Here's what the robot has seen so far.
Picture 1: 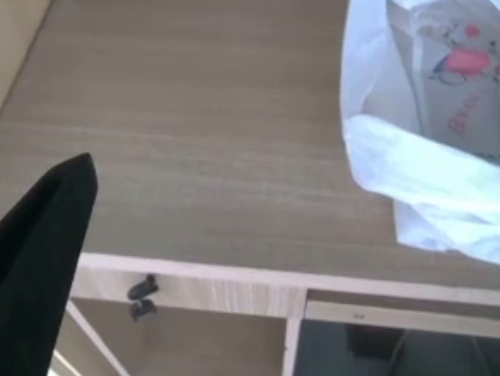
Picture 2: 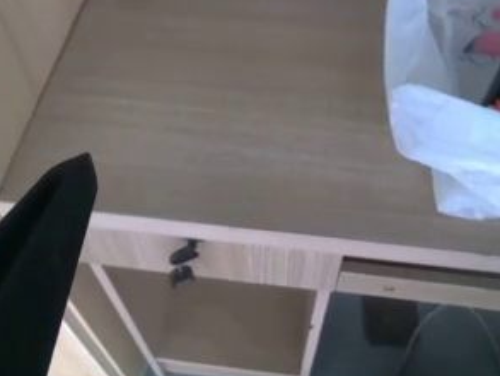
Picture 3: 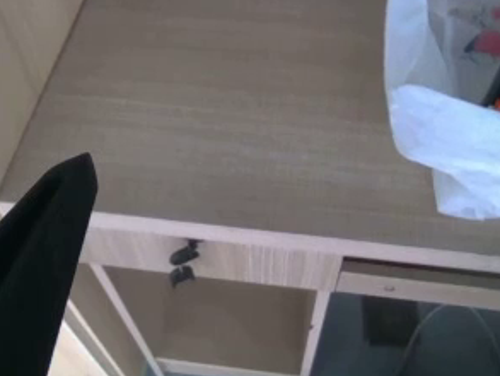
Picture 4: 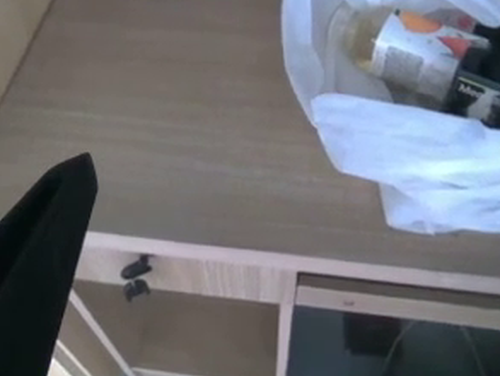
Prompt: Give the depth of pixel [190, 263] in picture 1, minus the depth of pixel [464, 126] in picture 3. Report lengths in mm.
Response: 71 millimetres

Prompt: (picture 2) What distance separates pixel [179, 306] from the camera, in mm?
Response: 1082 millimetres

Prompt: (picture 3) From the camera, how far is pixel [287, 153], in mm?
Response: 540 millimetres

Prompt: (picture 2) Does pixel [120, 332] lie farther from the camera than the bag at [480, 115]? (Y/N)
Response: Y

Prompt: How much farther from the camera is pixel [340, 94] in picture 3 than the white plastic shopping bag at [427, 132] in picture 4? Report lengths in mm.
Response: 189 millimetres

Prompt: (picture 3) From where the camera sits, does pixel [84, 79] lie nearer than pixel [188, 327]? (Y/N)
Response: Y

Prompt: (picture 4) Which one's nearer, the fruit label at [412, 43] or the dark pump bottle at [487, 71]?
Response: The dark pump bottle

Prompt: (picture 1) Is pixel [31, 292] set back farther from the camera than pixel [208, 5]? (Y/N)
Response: N

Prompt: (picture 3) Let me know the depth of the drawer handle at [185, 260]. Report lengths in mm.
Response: 538 millimetres

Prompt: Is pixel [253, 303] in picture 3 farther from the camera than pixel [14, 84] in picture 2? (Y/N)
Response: Y

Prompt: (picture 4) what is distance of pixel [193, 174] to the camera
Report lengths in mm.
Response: 531 millimetres

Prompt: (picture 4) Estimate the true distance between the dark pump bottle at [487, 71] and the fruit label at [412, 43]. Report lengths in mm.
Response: 100 millimetres

